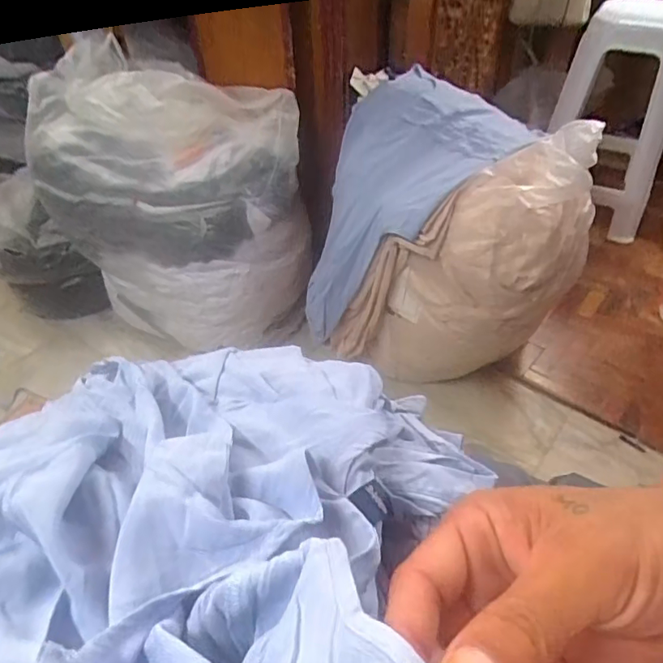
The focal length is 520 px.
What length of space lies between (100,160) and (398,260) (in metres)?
0.629

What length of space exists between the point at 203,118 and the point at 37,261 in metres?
0.558

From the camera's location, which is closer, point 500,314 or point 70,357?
point 500,314

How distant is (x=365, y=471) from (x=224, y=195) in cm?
82.0

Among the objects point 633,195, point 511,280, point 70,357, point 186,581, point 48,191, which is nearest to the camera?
point 186,581

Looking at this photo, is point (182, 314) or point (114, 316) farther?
point (114, 316)

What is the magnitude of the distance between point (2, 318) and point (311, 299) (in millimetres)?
910

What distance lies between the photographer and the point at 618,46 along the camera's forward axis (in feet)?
5.429

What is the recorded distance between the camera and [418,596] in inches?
6.96

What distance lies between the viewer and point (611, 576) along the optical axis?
0.167 m

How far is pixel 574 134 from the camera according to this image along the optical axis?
104.8 centimetres

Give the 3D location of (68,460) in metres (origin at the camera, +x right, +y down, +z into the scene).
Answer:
(-0.151, 0.074, 0.299)

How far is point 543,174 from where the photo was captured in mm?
973

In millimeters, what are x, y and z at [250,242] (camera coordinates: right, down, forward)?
(-174, -190, 1110)

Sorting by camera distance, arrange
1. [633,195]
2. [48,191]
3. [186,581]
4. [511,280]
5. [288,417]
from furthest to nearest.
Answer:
[633,195] > [48,191] > [511,280] > [288,417] > [186,581]

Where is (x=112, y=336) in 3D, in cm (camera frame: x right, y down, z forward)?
(-58.5, 1.4, 138.6)

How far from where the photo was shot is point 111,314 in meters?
1.423

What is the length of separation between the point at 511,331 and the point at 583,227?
0.246 m

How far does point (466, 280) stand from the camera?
99.4cm

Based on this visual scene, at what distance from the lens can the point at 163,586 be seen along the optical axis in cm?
25.2

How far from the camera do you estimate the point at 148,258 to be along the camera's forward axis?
44.50 inches

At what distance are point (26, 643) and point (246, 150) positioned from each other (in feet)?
3.060

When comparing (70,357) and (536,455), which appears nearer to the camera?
(536,455)
